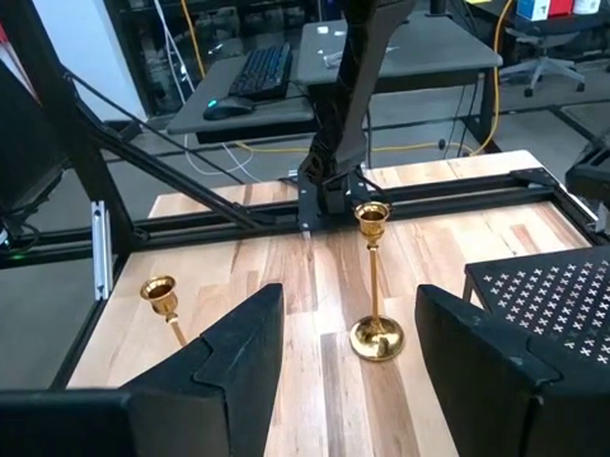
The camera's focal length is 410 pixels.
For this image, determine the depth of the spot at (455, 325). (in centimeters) Roughly 8.1 cm.
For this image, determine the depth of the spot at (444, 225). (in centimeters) Roughly 66.4 cm.
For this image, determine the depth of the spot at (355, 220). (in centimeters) Roughly 68.1 cm.
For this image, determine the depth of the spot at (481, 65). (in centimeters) Roughly 88.3 cm.
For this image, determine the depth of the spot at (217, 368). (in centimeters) Roughly 6.2 cm.
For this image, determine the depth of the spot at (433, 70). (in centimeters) Roughly 89.7 cm.
